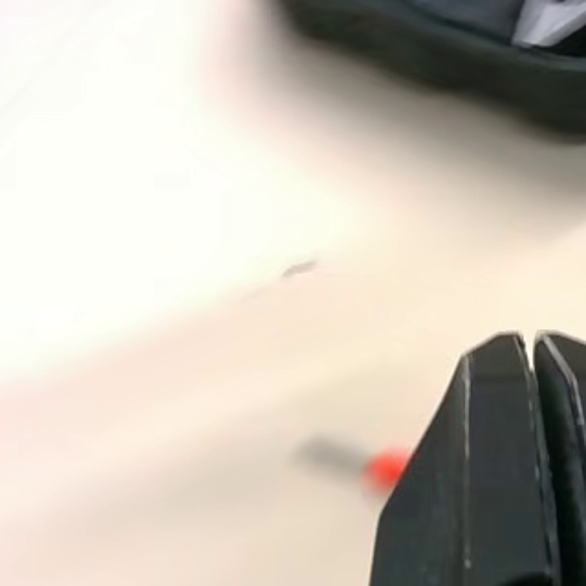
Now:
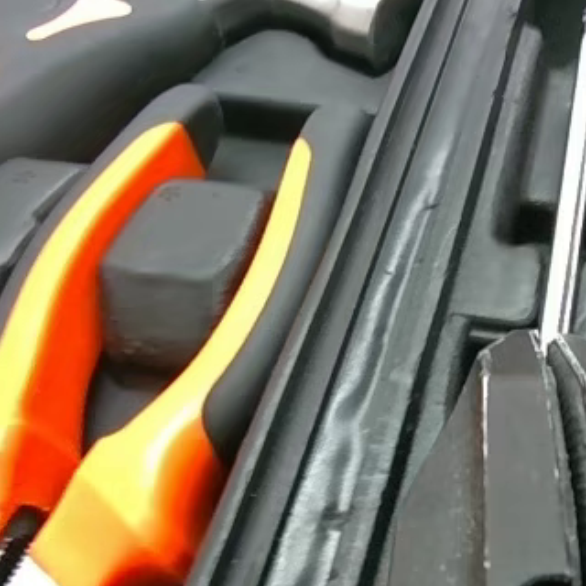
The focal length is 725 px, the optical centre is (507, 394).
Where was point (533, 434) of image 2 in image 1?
moved
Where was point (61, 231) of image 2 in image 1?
out of view
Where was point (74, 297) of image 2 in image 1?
out of view
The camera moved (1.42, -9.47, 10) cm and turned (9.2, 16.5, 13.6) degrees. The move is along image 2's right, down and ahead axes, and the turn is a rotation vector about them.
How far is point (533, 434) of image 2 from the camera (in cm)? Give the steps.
Same point in image 1: it moved, so can't triangulate
Depth by eye ≈ 7.0 cm
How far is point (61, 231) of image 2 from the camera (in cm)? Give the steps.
Same point in image 1: out of view, so can't triangulate
Depth by eye ≈ 11.7 cm
